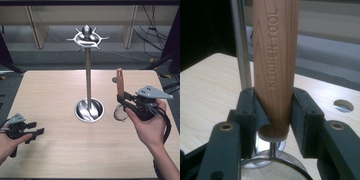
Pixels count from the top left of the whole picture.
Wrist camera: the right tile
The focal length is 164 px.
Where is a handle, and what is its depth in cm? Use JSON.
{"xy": [274, 64], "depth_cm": 8.8}
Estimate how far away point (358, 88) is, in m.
1.580
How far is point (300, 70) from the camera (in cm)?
187.8
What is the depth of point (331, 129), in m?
0.070
